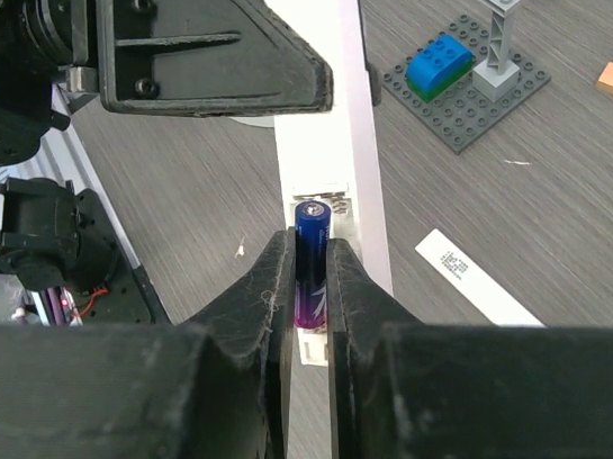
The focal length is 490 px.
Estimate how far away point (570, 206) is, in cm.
44.7
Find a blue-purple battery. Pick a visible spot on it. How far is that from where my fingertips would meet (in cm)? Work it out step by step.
Where the fingertips would meet: pixel (310, 245), depth ≈ 14.9 cm
Blue-purple battery: pixel (313, 212), depth ≈ 13.9 cm
Ahead = object depth − fingertip depth = 13.9 − 14.9 = -1.0 cm
Right of the fingertips ≈ 0.1 cm
Down from the fingertips ≈ -1.1 cm
Straight-line distance = √(ahead² + right² + down²) = √((-1.0)² + 0.1² + (-1.1)²) = 1.5 cm
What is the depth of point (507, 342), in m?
0.03
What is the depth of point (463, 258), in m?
0.45
